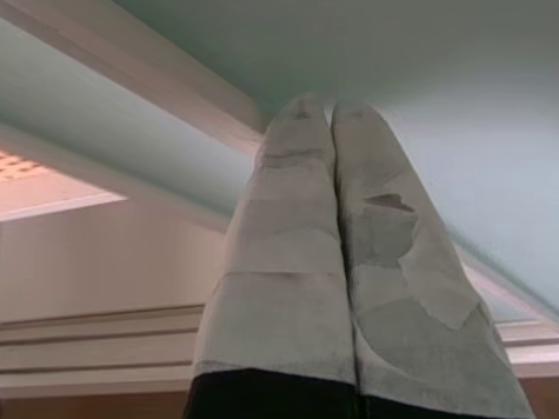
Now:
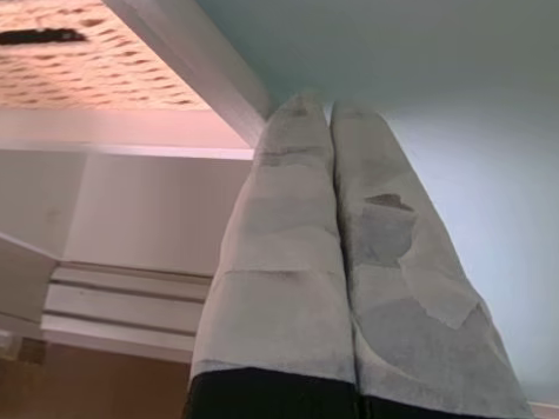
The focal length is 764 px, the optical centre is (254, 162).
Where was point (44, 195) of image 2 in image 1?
out of view
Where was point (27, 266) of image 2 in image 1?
out of view
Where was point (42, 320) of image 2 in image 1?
out of view
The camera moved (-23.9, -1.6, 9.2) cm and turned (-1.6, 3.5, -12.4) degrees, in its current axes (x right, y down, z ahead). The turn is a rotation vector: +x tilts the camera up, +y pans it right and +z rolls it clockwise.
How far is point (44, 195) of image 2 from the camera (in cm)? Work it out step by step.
Same point in image 1: out of view, so can't triangulate
Estimated depth: about 96.1 cm
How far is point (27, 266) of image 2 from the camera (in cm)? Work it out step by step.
Same point in image 1: out of view, so can't triangulate
Estimated depth: about 96.8 cm
